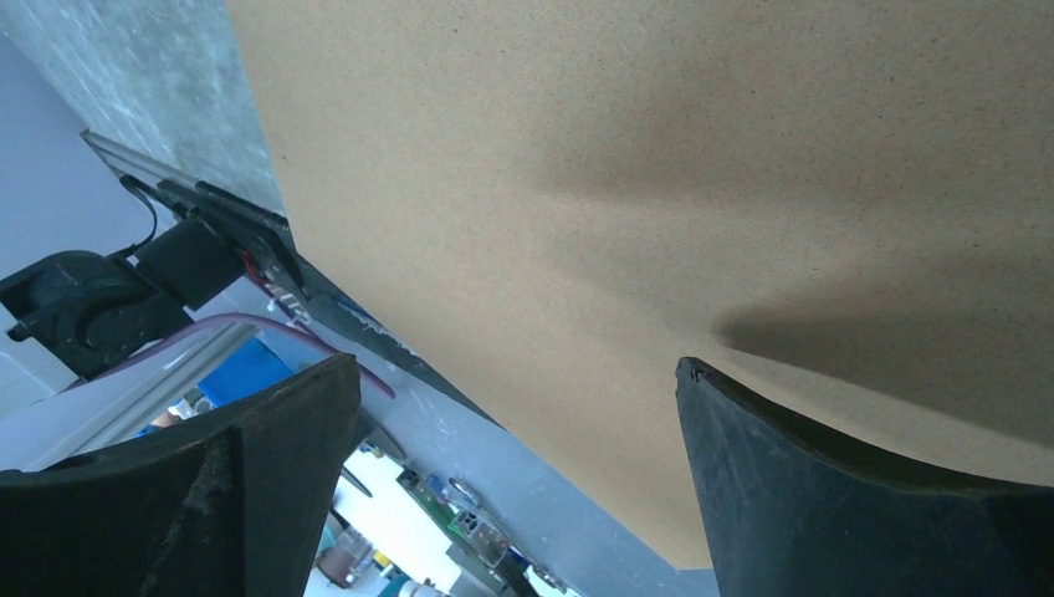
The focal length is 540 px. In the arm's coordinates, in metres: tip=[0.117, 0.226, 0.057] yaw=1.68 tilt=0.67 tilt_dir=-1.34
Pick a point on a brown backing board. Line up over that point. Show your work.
Brown backing board: at (609, 187)
Where the gripper would land: (601, 269)
Offset right in the picture ≈ -0.002 m
Offset up in the picture ≈ 0.033 m
Picture right, in the arm's axes = (cos(yaw), sin(yaw)) = (cos(1.68), sin(1.68)) = (-0.109, 0.994)
Picture up, in the arm's axes = (-sin(yaw), cos(yaw)) = (-0.994, -0.109)
Move = offset right * picture right + offset up * picture up = -0.002 * (-0.109, 0.994) + 0.033 * (-0.994, -0.109) = (-0.033, -0.006) m
Goal = tip + move = (0.117, 0.226) + (-0.033, -0.006) = (0.084, 0.220) m
Distance to move = sqrt((-0.033)^2 + (-0.006)^2) = 0.034 m
Lined up before the move (within 0.02 m)? 0.034 >= 0.02, so no
